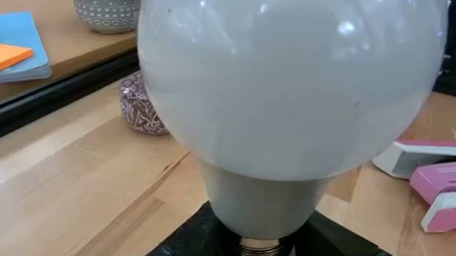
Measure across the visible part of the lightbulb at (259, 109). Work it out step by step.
Actual size ≈ 5.2 cm
Opposite edges: (156, 109), (419, 109)
Size in pixels = 419 − 156 = 263 px
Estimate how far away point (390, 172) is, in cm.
26.5
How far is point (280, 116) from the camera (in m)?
0.055
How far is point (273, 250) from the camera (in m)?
0.095
